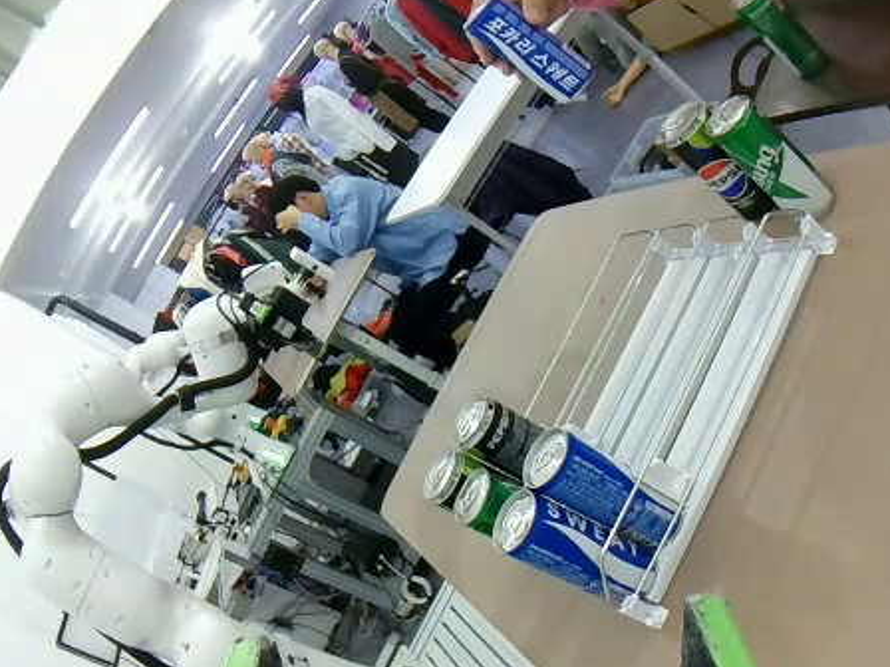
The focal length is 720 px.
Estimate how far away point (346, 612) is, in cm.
345.1
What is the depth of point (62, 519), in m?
0.807
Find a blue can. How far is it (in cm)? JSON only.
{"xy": [567, 469], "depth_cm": 53.1}
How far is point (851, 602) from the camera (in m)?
0.439
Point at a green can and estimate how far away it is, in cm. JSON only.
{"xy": [483, 493], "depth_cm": 60.4}
